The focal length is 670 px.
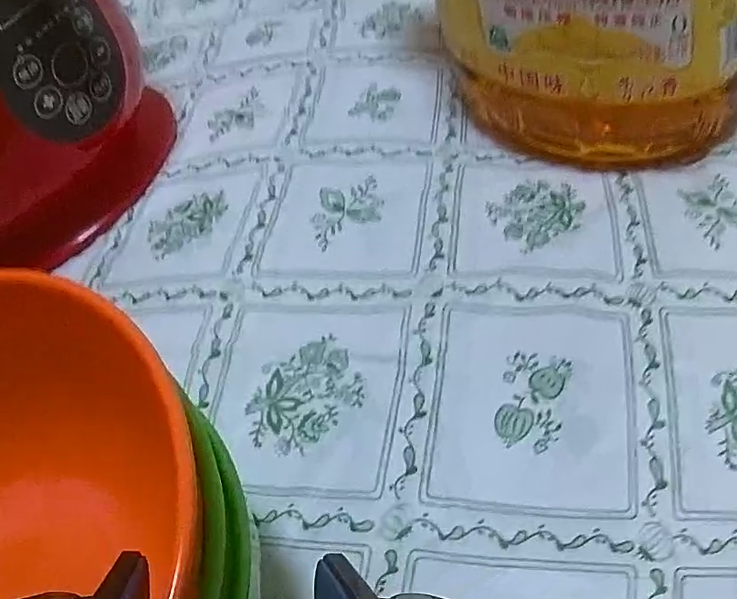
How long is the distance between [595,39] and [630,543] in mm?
201

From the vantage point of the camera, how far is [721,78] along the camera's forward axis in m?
0.286

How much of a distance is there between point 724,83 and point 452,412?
0.700ft

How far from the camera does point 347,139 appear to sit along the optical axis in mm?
366

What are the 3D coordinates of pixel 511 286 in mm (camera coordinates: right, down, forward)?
(59, -6, 276)

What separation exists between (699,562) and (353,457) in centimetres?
12.7

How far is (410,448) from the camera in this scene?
23.7cm

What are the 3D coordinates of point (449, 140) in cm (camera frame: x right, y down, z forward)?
(4.4, -8.3, 35.1)

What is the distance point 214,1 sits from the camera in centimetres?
53.7

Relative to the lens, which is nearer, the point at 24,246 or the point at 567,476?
the point at 567,476

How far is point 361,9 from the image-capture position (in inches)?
18.20

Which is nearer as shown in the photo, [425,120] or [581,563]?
[581,563]

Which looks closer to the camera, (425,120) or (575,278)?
(575,278)

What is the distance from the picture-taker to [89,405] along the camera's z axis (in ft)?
0.526

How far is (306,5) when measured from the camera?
484 mm

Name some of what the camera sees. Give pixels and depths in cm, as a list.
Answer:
- white cloth (550, 414): 23.5 cm

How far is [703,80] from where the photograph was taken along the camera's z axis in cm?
28.2

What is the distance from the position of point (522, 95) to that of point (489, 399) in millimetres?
153
